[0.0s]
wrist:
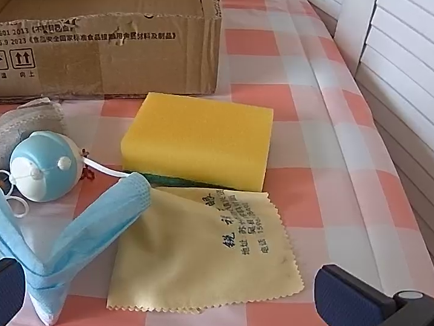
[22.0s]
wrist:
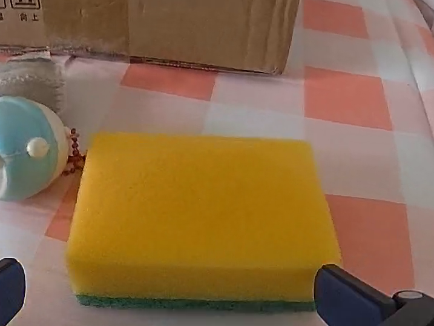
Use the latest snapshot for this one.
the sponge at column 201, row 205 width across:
68 mm.
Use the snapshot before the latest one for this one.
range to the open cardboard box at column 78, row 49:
355 mm.
